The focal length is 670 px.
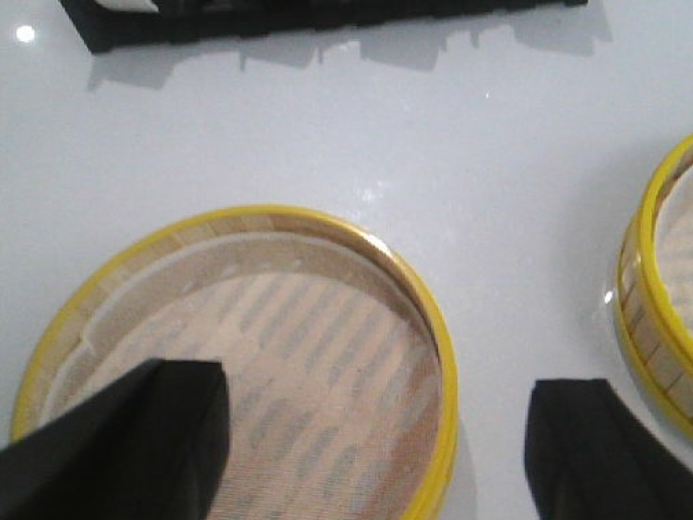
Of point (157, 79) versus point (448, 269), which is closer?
point (448, 269)

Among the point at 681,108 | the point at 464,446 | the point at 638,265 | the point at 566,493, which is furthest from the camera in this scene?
the point at 681,108

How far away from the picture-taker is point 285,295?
16.01 inches

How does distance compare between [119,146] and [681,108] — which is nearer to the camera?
[681,108]

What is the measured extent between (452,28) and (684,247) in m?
0.257

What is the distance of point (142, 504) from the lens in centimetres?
8.3

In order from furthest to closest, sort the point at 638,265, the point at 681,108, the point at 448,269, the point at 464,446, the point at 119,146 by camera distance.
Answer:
the point at 119,146
the point at 681,108
the point at 448,269
the point at 464,446
the point at 638,265

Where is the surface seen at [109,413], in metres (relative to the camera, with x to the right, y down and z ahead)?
(-0.032, 0.020, 0.093)

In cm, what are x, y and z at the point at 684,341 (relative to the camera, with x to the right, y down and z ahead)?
(15.9, 3.8, 31.1)

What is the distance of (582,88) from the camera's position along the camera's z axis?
0.481 m

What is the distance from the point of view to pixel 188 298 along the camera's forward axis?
1.362 feet

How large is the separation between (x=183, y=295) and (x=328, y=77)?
0.686ft

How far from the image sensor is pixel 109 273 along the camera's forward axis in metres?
0.388

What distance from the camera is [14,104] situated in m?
0.546

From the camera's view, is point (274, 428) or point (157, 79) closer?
point (274, 428)

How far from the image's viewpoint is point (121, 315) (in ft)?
1.326

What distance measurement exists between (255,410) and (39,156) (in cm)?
27.6

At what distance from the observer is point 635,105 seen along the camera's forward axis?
0.467 m

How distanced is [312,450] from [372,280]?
9.9cm

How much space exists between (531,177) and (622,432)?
0.375m

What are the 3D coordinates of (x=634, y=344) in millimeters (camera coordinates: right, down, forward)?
(158, 46, 364)

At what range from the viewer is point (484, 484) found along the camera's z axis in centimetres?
35.8

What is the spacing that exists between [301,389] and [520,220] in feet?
0.589
